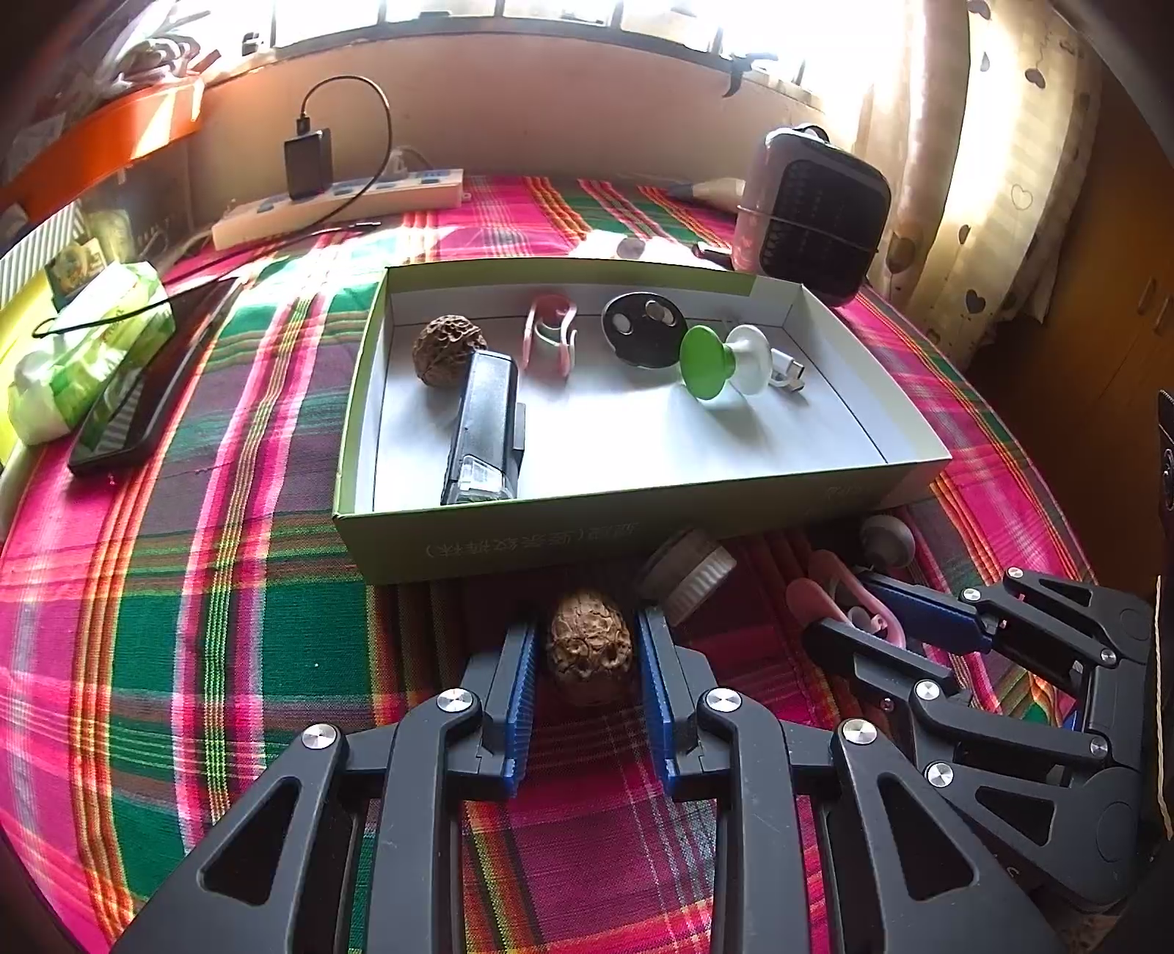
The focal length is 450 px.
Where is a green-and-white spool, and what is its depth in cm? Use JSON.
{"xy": [723, 360], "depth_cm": 17.6}
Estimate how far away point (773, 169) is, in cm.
22.8
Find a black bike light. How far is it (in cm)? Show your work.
Pixel: (485, 430)
Endpoints: (457, 425), (513, 435)
Apparent span = sqrt((513 - 457)^2 + (435 - 425)^2) = 57 px
True span: about 1.7 cm
Distance from the camera = focal length * true span / apparent span = 450 * 1.7 / 57 = 13.4 cm
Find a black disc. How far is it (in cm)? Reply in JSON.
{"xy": [643, 329], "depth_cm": 20.0}
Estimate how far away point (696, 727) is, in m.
0.073
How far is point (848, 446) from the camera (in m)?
0.199
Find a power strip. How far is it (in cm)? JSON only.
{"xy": [337, 195], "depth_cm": 29.1}
